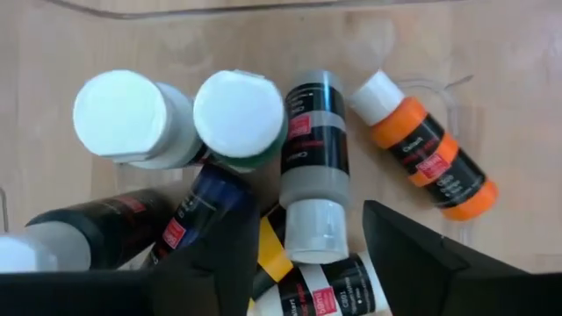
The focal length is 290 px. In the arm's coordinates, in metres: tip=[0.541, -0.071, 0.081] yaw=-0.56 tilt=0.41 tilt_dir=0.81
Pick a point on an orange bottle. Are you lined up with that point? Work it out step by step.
Orange bottle: at (408, 132)
Going straight down, the gripper lands at: (307, 208)
Offset right in the image ≈ 0.060 m
Offset up in the image ≈ 0.035 m
Image right, in the arm's axes = (cos(yaw), sin(yaw)) = (cos(-0.56), sin(-0.56)) = (0.847, -0.531)
Image up, in the arm's axes = (-sin(yaw), cos(yaw)) = (0.531, 0.847)
Move = offset right × image right + offset up × image up = 0.060 × (0.847, -0.531) + 0.035 × (0.531, 0.847) = (0.069, -0.002) m
Target = tip + move = (0.541, -0.071) + (0.069, -0.002) = (0.610, -0.073) m
Length of the move = √(0.069² + (-0.002)²) = 0.069 m
Lined up (within 0.02 m)? 0.069 ≥ 0.02, so no
